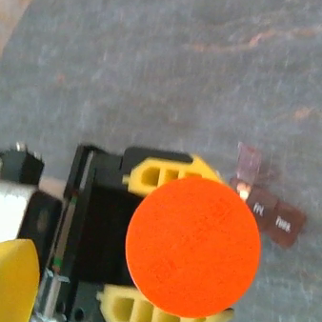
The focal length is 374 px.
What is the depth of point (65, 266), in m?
0.192
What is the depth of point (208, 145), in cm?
44.5
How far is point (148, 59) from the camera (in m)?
0.522
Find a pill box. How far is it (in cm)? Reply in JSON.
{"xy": [268, 209], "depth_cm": 37.1}
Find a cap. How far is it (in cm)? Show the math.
Pixel: (192, 247)
Edge pixels: (145, 199), (242, 296)
Size in pixels = √((242 − 145)² + (296 − 199)²) = 137 px
True size ≈ 4.9 cm
Distance = focal length × true size / size in pixels = 374 × 4.9 / 137 = 13.4 cm
